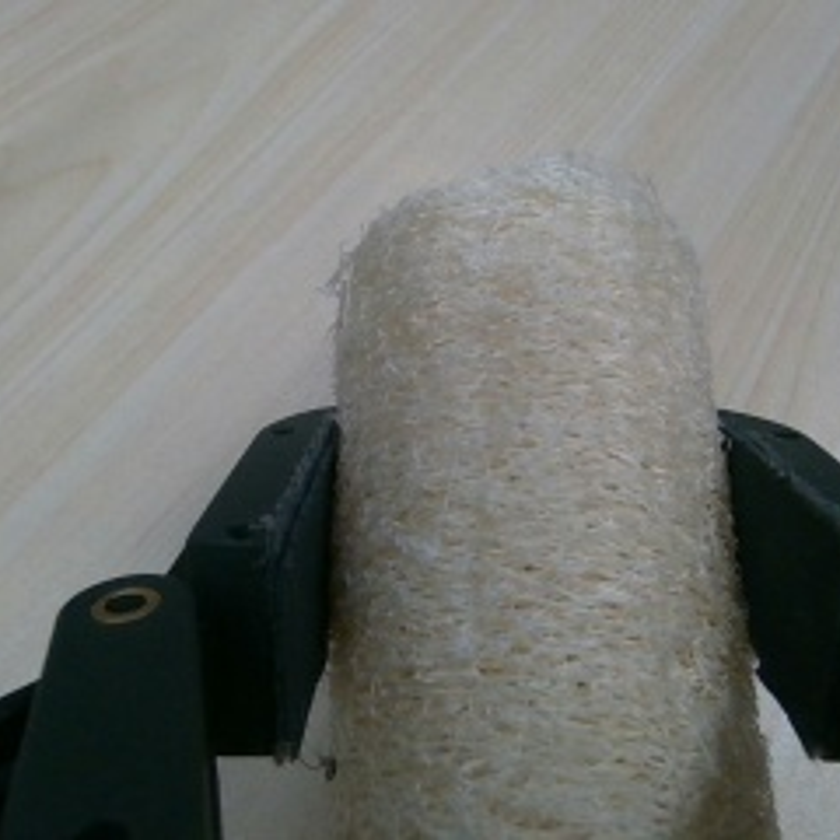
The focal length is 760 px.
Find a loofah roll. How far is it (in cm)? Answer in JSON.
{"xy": [544, 701], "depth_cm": 5.9}
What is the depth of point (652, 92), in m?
0.194
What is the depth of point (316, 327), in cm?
15.9
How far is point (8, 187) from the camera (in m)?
0.174
